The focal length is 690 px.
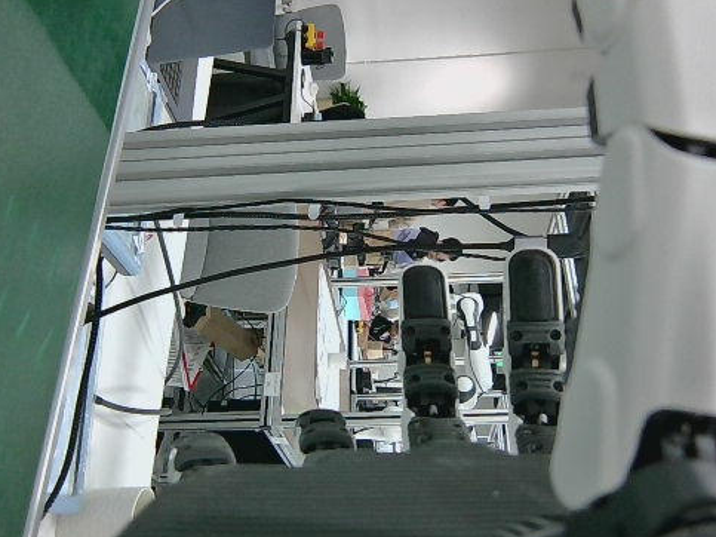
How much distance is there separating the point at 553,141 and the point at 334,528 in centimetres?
44.8

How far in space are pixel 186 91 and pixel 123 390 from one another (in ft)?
1.990

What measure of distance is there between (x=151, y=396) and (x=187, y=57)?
0.572 m

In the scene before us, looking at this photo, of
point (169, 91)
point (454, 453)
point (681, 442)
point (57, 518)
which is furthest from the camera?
point (169, 91)

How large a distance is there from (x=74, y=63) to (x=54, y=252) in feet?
0.300

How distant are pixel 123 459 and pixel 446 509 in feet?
3.443

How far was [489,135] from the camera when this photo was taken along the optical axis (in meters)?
0.497

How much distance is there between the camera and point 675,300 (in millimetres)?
78

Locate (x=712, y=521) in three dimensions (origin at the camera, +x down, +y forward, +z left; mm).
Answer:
(26, 71, -37)

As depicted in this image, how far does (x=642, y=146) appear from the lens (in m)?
0.084

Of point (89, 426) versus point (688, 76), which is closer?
point (688, 76)

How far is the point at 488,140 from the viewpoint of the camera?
496mm

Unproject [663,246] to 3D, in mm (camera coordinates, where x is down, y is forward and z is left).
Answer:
(-3, 80, -36)

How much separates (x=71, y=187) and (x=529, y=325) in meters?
0.215

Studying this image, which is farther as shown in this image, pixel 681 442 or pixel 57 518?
pixel 57 518

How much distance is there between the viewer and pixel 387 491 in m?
0.096

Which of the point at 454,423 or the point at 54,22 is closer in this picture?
the point at 454,423

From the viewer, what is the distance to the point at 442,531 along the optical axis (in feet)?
0.279

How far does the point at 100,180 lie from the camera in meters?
0.344

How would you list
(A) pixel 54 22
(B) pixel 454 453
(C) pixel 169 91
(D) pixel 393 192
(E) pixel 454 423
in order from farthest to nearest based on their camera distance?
(C) pixel 169 91 > (D) pixel 393 192 > (A) pixel 54 22 > (E) pixel 454 423 > (B) pixel 454 453

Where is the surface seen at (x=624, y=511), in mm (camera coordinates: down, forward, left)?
(27, 76, -29)

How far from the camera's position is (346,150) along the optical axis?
20.06 inches

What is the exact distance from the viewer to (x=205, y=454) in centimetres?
17.9
